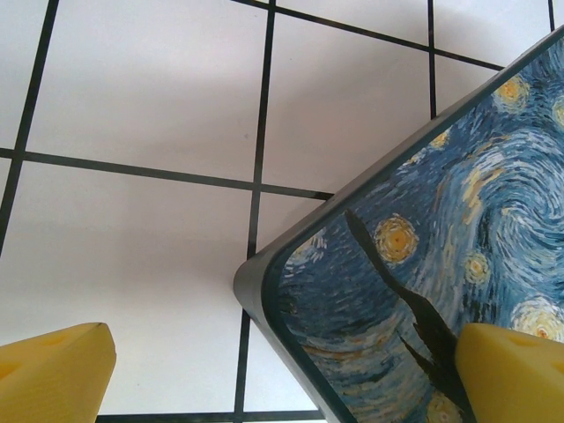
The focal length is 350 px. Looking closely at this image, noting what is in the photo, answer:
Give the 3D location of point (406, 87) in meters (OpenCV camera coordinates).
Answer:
(0.072, -0.072, 0.199)

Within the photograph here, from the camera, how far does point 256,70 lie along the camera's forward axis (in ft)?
0.577

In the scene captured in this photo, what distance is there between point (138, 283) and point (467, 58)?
228 mm

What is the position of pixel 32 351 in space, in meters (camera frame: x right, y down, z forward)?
(-0.054, 0.030, 0.075)

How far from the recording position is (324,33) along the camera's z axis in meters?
0.191

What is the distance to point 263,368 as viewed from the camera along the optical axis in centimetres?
15.1

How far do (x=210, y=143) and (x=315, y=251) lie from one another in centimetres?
9.6

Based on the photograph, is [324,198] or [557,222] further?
[324,198]

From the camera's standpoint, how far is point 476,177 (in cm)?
10.4

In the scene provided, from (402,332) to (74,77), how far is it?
165mm

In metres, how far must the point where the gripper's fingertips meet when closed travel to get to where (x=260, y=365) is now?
0.066

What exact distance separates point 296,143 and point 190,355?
0.109 metres

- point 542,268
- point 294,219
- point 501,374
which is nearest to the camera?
point 501,374

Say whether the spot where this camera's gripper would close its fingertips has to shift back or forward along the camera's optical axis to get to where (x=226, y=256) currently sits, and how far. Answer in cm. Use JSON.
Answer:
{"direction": "forward", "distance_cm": 6.2}

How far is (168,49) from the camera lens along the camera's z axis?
16.6 cm

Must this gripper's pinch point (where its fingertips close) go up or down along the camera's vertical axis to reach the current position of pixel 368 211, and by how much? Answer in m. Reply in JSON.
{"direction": "up", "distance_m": 0.035}

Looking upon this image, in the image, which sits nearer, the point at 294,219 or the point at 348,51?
the point at 294,219

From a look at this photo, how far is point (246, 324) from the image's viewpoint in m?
0.153

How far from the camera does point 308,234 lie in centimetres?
8.8

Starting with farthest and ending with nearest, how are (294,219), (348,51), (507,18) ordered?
(507,18)
(348,51)
(294,219)

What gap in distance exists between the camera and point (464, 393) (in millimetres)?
93

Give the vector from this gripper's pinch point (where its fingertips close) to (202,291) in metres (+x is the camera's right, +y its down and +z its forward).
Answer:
(-0.035, -0.001, 0.057)

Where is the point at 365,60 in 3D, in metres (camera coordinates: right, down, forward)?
(0.048, -0.086, 0.195)

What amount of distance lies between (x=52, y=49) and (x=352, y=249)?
6.17 inches

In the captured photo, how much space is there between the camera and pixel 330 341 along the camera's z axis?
0.279 feet

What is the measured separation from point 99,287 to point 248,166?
0.270ft

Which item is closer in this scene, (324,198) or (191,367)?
(191,367)
